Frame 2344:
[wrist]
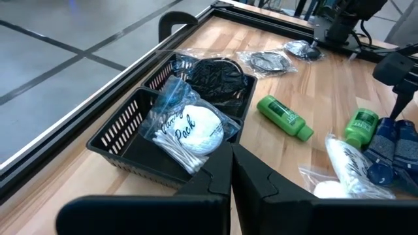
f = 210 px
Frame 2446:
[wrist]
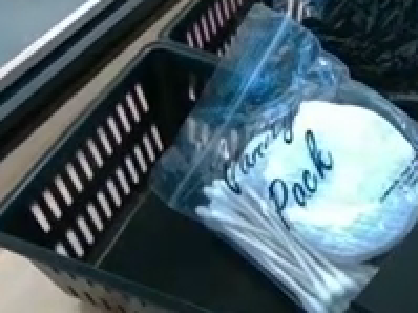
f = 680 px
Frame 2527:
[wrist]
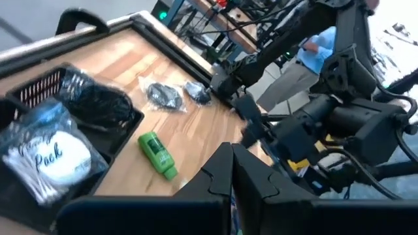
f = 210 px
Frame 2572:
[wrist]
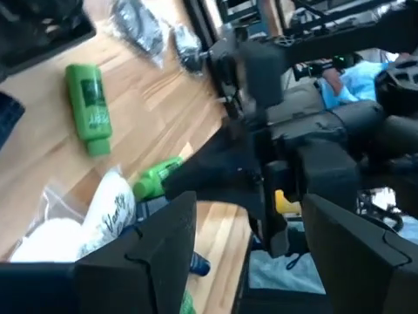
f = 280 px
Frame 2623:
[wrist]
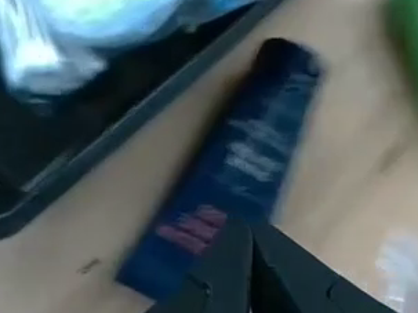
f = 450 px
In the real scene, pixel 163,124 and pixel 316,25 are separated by 0.10 m, point to point.
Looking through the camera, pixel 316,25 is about 0.22 m away.
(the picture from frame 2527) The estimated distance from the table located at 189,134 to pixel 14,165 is 0.33 m.
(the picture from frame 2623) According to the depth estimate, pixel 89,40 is 0.13 m from the camera.
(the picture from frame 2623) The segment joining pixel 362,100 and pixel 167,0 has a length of 0.12 m.
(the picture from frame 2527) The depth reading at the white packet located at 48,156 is 0.26 m.
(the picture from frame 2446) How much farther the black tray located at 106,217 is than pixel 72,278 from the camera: 0.06 m.
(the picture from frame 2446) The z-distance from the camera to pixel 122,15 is 0.40 m.
